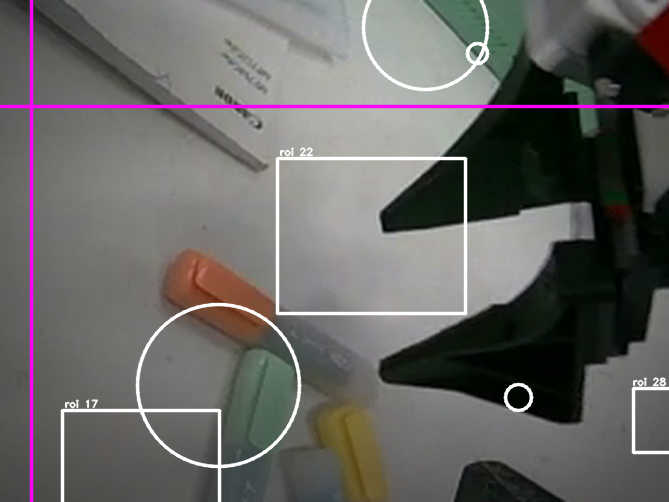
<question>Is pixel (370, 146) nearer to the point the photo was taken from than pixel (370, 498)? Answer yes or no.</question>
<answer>no</answer>
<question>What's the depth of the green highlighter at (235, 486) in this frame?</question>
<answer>363 millimetres</answer>
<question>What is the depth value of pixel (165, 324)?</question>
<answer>379 millimetres</answer>
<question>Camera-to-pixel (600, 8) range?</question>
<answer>266 millimetres</answer>
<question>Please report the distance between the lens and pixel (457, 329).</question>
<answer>358 millimetres</answer>
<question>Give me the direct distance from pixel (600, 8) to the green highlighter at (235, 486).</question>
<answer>212 millimetres</answer>
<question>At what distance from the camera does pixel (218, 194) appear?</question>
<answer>422 millimetres</answer>
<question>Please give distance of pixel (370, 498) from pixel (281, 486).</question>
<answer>43 millimetres</answer>
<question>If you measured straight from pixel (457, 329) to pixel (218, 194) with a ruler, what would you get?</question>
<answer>128 millimetres</answer>
